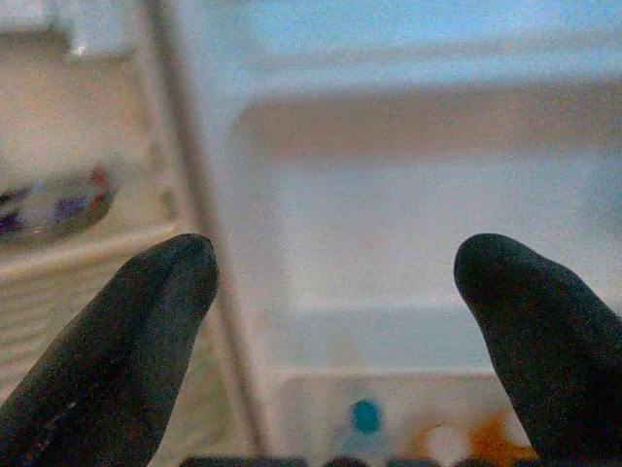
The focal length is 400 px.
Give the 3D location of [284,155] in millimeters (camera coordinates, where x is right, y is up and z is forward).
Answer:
(-17, 48, 236)

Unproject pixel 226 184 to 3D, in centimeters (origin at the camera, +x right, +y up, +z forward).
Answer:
(-4.6, 2.7, 21.0)

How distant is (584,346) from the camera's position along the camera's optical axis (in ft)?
0.208

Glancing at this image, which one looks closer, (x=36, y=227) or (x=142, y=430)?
(x=142, y=430)

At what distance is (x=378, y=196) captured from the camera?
25.8 cm

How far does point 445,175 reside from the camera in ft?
0.805

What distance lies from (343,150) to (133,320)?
188 mm

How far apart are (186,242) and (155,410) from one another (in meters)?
0.036

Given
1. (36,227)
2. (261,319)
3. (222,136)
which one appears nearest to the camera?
(222,136)

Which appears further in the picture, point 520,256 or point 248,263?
point 248,263

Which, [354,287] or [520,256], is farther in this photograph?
[354,287]

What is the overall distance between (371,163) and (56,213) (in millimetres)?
341

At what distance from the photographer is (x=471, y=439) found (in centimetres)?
38.6

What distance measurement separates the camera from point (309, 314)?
0.301m

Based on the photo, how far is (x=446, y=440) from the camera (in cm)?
38.1

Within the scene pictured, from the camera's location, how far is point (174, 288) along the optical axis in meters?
0.076

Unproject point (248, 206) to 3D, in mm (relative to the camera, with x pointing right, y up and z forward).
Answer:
(-37, 17, 230)

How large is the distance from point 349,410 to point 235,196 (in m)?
0.256

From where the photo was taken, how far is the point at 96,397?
5.9cm

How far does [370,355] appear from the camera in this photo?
0.282 metres

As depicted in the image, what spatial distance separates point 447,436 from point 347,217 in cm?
26.0

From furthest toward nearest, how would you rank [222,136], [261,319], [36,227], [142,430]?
[36,227] > [261,319] > [222,136] > [142,430]

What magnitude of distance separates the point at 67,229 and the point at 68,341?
0.397m
